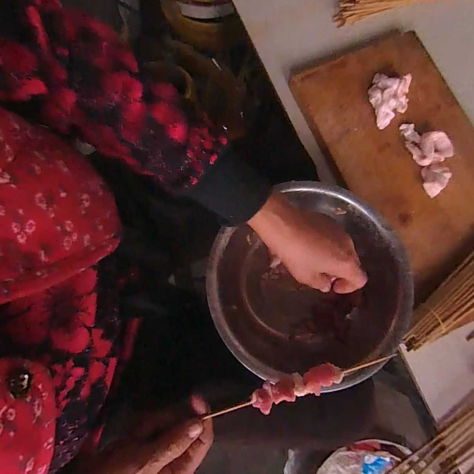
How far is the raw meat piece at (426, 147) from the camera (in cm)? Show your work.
Opposite edges: (405, 145), (453, 145)
Real span ≈ 6.5 cm
Span in pixels = 453 − 405 = 48 px
Focal length ≈ 280 px
Distance = focal length × real span ÷ span in pixels = 280 × 6.5 ÷ 48 = 37.9 cm
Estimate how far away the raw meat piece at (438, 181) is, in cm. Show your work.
Opposite edges: (435, 164), (435, 197)
Real span ≈ 4.4 cm
Span in pixels = 197 − 164 = 33 px
Distance = focal length × real span ÷ span in pixels = 280 × 4.4 ÷ 33 = 37.3 cm
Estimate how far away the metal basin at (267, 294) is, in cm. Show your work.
Opposite edges: (205, 283), (414, 283)
Real span ≈ 26.7 cm
Span in pixels = 414 − 205 = 209 px
Distance = focal length × real span ÷ span in pixels = 280 × 26.7 ÷ 209 = 35.8 cm
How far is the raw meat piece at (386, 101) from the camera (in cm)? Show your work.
Opposite edges: (381, 73), (381, 129)
Real span ≈ 7.8 cm
Span in pixels = 129 − 73 = 56 px
Distance = focal length × real span ÷ span in pixels = 280 × 7.8 ÷ 56 = 39.0 cm
